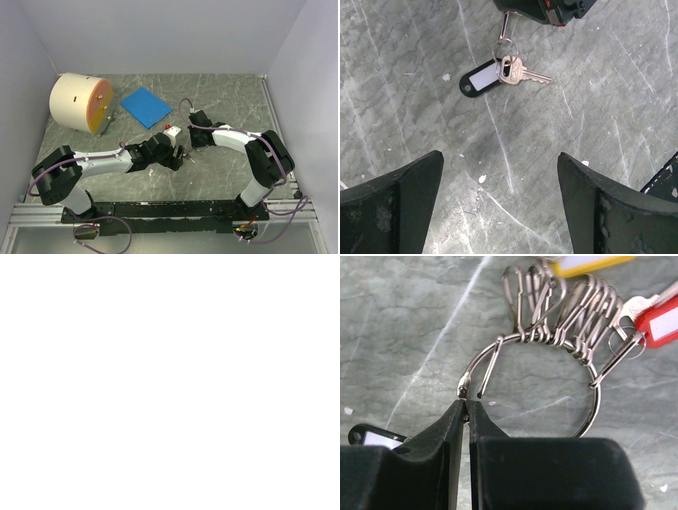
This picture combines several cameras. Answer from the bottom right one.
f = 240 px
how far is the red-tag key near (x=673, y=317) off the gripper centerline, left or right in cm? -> right by 10.7 centimetres
